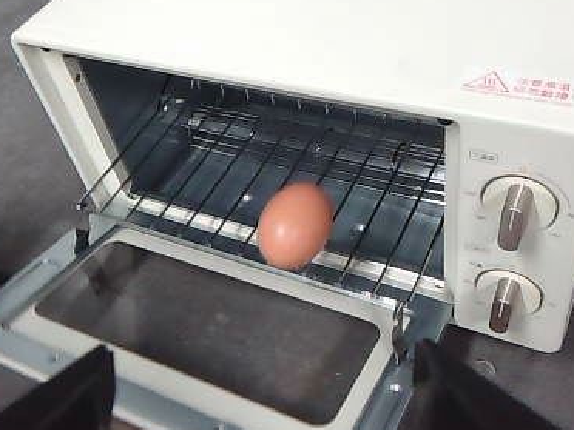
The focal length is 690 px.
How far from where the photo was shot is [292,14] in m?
0.406

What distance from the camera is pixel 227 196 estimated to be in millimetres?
580

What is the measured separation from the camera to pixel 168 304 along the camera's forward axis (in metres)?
0.531

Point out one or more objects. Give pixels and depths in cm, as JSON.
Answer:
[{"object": "oven", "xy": [374, 2], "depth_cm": 40.0}]

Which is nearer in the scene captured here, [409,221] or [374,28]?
[374,28]

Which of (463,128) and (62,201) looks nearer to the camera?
(463,128)

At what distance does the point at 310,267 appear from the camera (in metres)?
0.492

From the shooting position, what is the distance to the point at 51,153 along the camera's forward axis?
2.227 ft

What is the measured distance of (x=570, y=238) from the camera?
354 millimetres

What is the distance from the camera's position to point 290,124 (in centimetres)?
59.7

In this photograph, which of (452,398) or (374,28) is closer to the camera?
(452,398)

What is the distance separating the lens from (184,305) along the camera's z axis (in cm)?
52.8

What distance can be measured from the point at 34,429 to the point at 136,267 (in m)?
0.481

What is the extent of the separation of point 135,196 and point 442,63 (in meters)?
0.287

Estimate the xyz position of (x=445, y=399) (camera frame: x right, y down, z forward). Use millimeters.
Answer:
(23, 27, 103)

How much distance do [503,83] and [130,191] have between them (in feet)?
1.038

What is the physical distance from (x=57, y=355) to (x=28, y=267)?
108mm

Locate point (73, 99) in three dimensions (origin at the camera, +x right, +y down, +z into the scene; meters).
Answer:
(-0.148, -0.080, 0.476)
